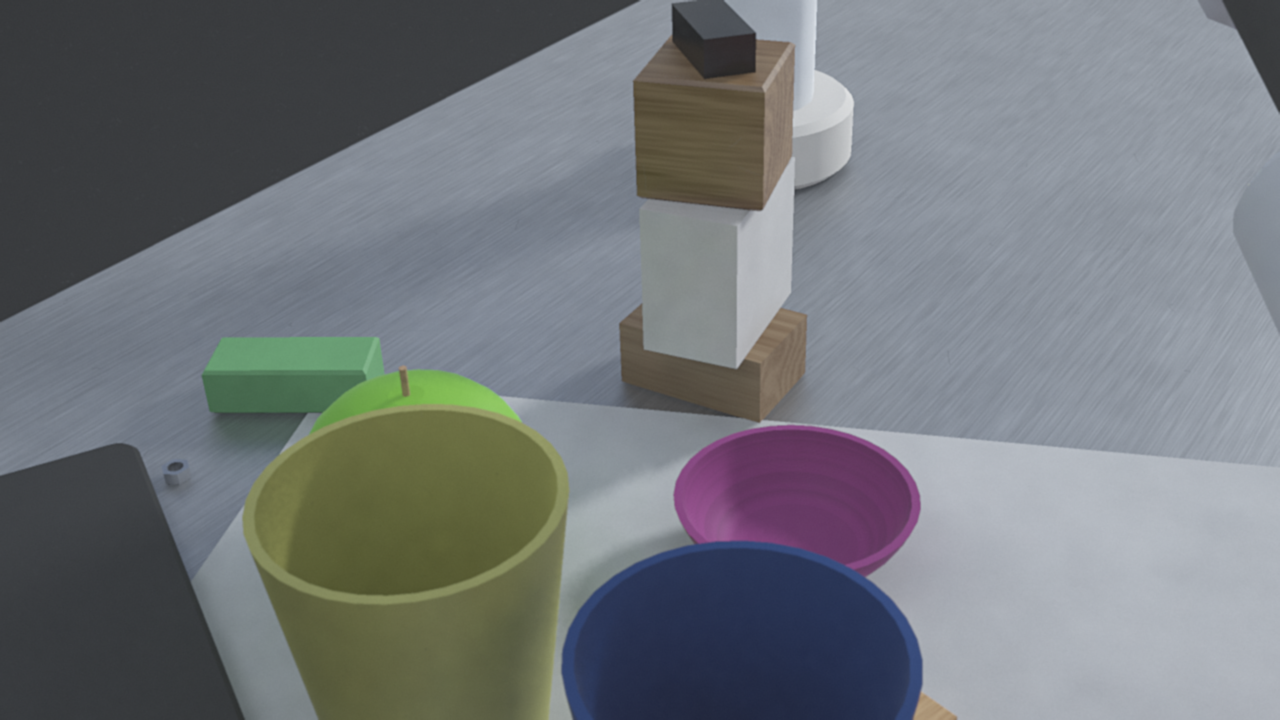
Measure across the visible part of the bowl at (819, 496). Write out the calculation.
Real size ≈ 8.2 cm
Edges: (681, 470), (918, 516)
Apparent size = sqrt((918 - 681)^2 + (516 - 470)^2) = 241 px
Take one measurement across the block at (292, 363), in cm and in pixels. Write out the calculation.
Real size ≈ 3.2 cm
Edges: (292, 337), (292, 412)
Apparent size = 412 - 337 = 75 px
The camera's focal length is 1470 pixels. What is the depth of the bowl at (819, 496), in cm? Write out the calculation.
Depth = focal length * real size / apparent size = 1470 * 8.2 / 241 = 50.0 cm
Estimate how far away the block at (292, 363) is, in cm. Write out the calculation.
Depth = focal length * real size / apparent size = 1470 * 3.2 / 75 = 62.7 cm
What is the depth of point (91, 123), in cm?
282.2
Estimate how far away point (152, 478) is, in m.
0.560
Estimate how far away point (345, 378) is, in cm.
58.2
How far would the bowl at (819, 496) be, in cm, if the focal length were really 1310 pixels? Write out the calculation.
Depth = focal length * real size / apparent size = 1310 * 8.2 / 241 = 44.6 cm
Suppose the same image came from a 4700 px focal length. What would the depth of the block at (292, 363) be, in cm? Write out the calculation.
Depth = focal length * real size / apparent size = 4700 * 3.2 / 75 = 200.5 cm
